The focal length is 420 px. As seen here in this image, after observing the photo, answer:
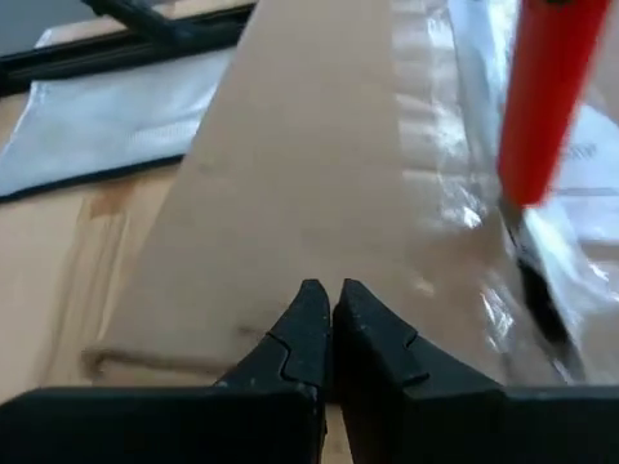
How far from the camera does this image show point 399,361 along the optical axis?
66mm

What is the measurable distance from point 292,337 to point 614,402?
1.84 inches

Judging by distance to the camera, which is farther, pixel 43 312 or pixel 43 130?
pixel 43 130

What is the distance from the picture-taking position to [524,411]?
0.119 ft

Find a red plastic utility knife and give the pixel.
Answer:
(547, 96)

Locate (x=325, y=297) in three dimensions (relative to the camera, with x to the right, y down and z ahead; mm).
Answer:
(3, 14, 93)

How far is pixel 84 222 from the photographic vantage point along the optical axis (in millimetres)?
318

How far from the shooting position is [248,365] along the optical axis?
64mm

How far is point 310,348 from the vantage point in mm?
69

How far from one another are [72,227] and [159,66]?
0.751 feet

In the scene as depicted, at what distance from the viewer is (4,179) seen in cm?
36.0

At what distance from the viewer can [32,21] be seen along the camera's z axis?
57.9 cm

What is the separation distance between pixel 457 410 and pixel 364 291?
2.13 inches

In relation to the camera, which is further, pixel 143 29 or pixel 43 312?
pixel 143 29

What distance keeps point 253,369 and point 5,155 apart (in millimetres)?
438

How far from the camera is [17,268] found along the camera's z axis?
29.7 centimetres

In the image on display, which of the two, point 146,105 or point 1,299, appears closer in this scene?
point 1,299

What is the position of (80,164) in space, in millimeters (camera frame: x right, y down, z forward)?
(-200, -59, 360)
